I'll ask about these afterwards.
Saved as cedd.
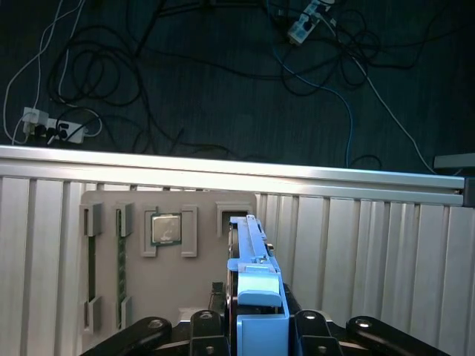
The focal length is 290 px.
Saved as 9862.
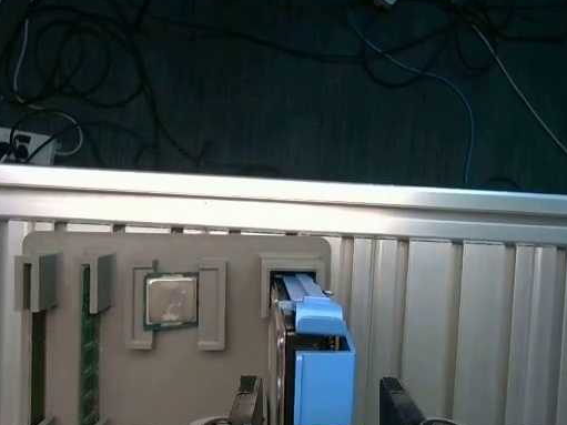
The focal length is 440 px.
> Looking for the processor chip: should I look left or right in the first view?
left
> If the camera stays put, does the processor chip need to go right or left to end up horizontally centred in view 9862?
right
